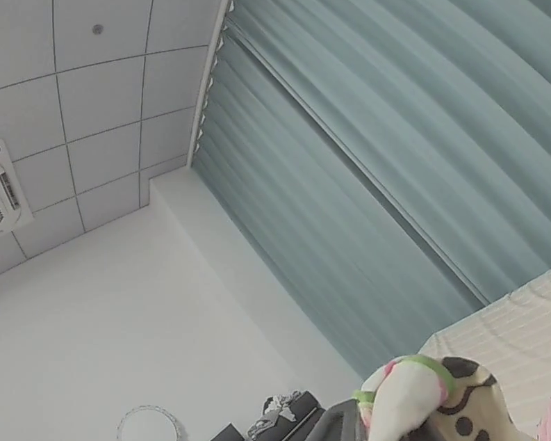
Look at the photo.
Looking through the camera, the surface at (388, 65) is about 1.62 metres away.
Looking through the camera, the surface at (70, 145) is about 2.57 metres away.
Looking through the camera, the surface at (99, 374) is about 2.84 metres away.
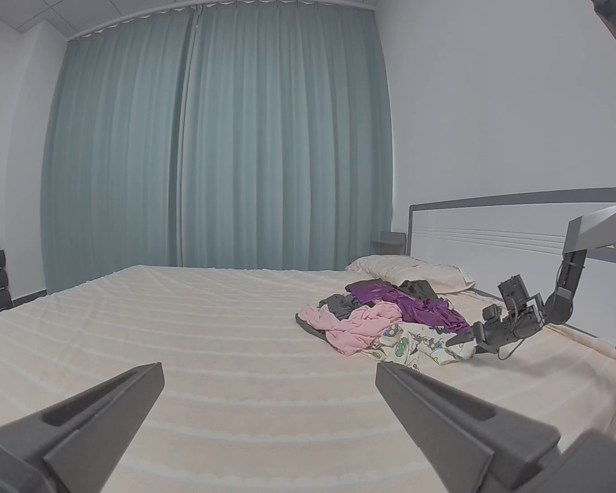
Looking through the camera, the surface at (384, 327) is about 0.56 metres away.
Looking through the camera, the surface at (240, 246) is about 1.73 metres away.
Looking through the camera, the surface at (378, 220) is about 1.98 metres away.
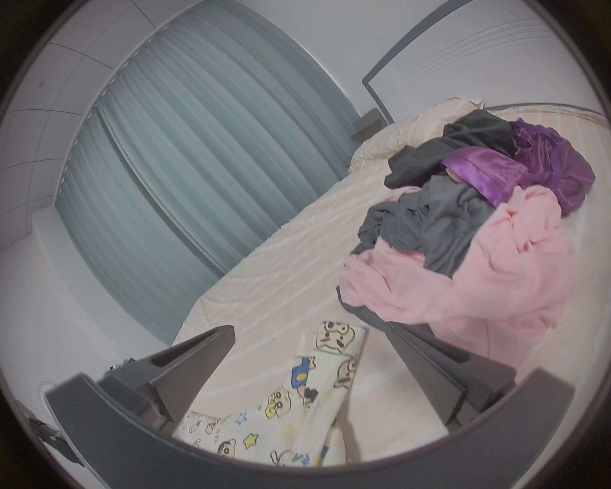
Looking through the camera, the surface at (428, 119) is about 0.39 metres away.
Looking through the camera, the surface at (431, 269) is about 0.14 metres away.
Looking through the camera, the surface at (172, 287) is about 1.32 metres away.
